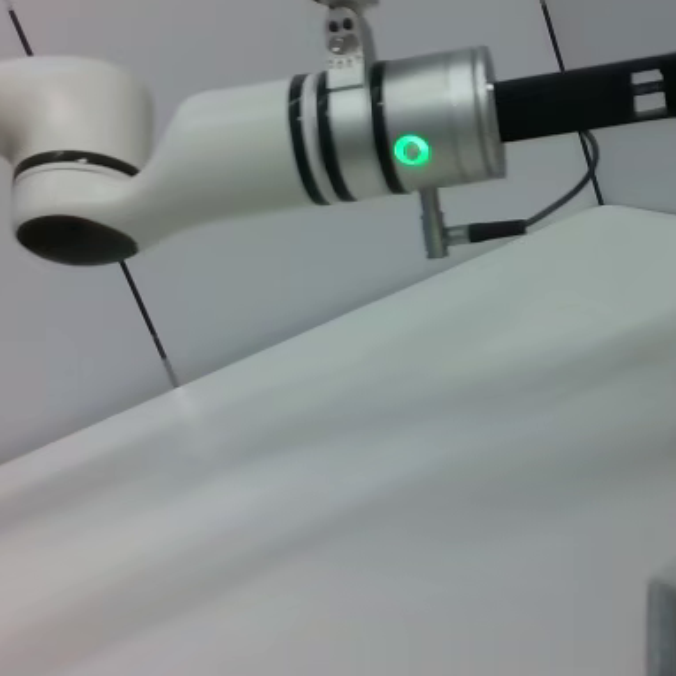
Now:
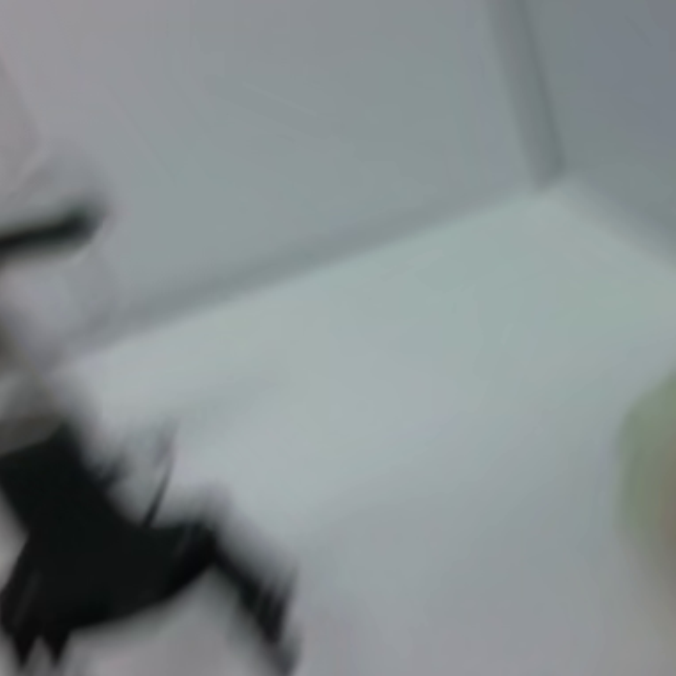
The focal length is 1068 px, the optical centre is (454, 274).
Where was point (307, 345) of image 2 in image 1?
[408, 326]
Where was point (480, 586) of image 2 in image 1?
[631, 448]
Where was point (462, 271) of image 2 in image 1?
[555, 253]
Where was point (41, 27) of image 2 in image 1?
[136, 37]
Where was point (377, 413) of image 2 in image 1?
[491, 355]
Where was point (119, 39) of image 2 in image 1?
[208, 47]
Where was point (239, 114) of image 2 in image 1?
hidden
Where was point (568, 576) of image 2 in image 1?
out of view
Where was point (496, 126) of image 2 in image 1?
hidden
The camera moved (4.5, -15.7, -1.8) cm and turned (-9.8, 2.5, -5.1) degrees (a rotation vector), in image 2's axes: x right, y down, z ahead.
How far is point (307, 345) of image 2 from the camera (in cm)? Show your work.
In image 1: (408, 326)
Lens distortion: small
With the camera's turn undone = (408, 326) rotated by (9.8, -2.5, 5.1) degrees = (364, 136)
Disparity in y = 136 - 345 = -209 px
Pixels from centre = 136 - 274 = -138 px
Depth = (focal length * move down - pixels from centre * move ahead) / disparity = (1068 * (-15.7) - (-138) * (-1.8)) / (-209) = (-16767.6 - 248.4) / (-209) = -17016 / (-209) = 81.4 cm
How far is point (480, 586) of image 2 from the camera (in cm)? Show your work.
In image 1: (631, 448)
Lens distortion: small
With the camera's turn undone = (631, 448) rotated by (9.8, -2.5, 5.1) degrees = (573, 276)
Disparity in y = 276 - 586 = -310 px
Pixels from centre = 276 - 274 = 2 px
Depth = (focal length * move down - pixels from centre * move ahead) / disparity = (1068 * (-15.7) - 2 * (-1.8)) / (-310) = (-16767.6 - (-3.6)) / (-310) = -16764 / (-310) = 54.1 cm
